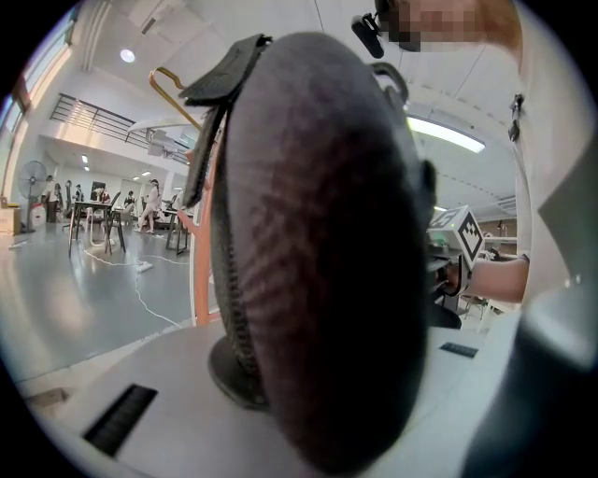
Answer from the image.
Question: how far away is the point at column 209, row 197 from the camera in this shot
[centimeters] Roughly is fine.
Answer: 27 cm

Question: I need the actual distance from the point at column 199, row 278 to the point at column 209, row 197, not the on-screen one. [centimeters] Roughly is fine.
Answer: 19 cm

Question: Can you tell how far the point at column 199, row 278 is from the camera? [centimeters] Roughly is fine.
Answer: 28 cm

